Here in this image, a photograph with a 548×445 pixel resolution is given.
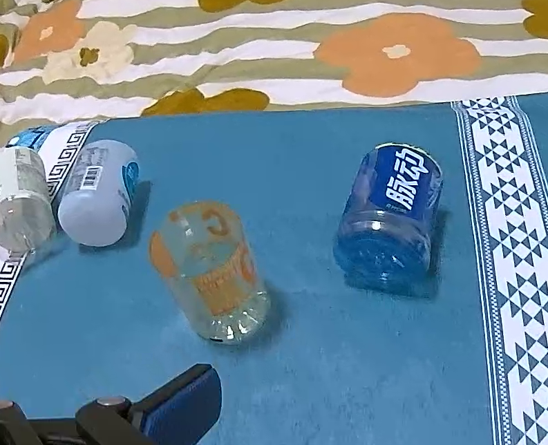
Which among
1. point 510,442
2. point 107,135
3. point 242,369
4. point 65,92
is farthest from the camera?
point 65,92

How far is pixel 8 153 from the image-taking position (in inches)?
17.42

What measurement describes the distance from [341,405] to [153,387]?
0.130 m

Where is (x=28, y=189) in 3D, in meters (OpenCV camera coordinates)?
(-0.216, -0.031, 0.413)

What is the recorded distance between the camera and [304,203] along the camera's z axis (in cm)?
42.0

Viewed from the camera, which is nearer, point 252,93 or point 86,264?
point 86,264

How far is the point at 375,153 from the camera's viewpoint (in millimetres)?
359

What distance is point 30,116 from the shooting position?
972 millimetres

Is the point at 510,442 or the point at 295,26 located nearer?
the point at 510,442

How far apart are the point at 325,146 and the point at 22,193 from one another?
0.274 meters

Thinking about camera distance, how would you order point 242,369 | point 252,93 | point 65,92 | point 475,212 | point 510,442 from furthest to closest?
point 65,92, point 252,93, point 475,212, point 242,369, point 510,442

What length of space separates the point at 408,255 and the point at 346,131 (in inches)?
7.35

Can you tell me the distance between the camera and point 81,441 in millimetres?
85

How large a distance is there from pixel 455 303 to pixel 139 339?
22.8cm

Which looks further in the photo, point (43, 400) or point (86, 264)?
point (86, 264)

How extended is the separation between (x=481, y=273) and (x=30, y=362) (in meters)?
0.353

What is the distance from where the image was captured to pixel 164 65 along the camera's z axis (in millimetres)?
986

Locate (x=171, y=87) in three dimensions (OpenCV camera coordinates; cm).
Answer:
(-19.8, -24.9, 92.8)

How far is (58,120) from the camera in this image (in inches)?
37.07

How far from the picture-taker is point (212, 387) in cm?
12.2

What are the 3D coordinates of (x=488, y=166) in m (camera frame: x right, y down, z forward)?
(0.181, -0.050, 0.412)

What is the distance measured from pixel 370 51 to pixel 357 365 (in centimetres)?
69.5

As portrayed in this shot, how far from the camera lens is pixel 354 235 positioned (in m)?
0.322
